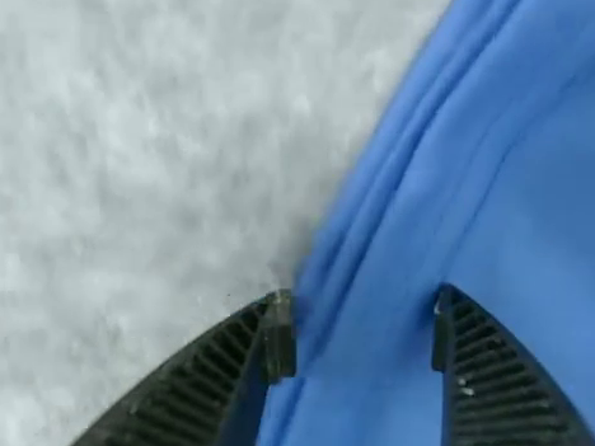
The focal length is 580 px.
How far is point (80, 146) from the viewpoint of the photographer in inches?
4.63

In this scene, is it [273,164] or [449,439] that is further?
[273,164]

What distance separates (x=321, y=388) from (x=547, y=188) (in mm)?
66

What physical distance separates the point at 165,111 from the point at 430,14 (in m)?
0.05

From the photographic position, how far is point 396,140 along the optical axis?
0.11 meters

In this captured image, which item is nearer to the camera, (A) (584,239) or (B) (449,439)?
(B) (449,439)

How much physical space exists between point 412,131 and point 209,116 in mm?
40

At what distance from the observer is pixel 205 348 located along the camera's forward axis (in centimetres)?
10.5

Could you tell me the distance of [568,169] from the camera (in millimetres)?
114

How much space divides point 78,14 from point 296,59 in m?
0.04

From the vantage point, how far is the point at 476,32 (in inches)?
4.02

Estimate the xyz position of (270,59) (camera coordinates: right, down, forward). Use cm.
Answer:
(-0.5, -3.1, 10.8)

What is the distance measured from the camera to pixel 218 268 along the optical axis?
0.13 m

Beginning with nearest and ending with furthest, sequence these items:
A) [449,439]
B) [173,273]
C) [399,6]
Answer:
[449,439], [399,6], [173,273]

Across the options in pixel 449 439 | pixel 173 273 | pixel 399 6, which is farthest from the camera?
pixel 173 273

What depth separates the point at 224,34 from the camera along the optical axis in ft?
0.35

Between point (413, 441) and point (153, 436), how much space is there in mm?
74

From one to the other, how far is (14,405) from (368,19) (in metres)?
0.13

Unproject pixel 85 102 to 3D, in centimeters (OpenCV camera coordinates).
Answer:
(-4.1, -2.3, 11.3)

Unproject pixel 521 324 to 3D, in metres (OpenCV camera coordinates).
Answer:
(0.049, 0.022, 0.125)

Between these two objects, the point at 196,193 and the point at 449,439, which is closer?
the point at 449,439

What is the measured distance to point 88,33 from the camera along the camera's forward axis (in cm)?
10.7

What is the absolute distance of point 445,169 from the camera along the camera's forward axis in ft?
0.37
